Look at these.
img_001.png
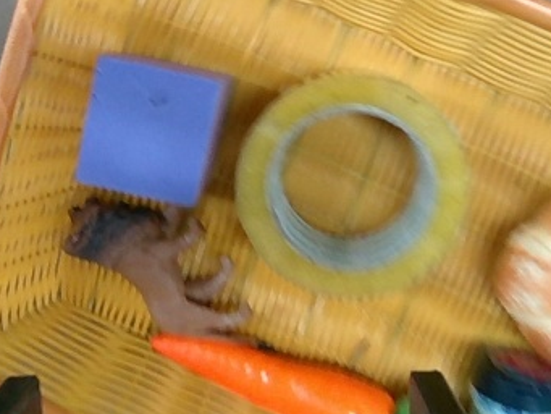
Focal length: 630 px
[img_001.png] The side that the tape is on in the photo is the right.
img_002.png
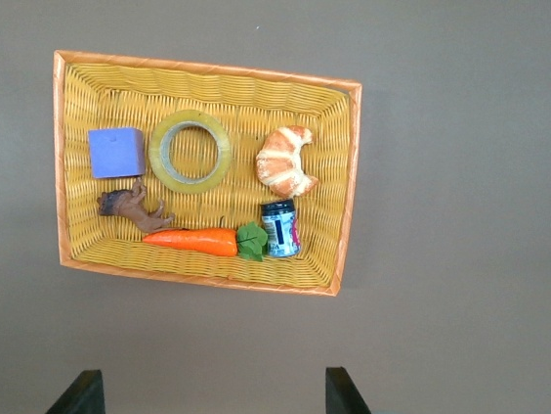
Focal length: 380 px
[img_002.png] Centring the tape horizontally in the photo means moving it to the right.
